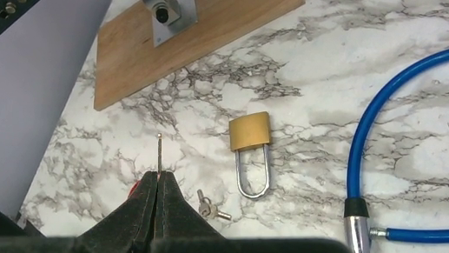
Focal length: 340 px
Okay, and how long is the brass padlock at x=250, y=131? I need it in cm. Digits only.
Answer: 11.3
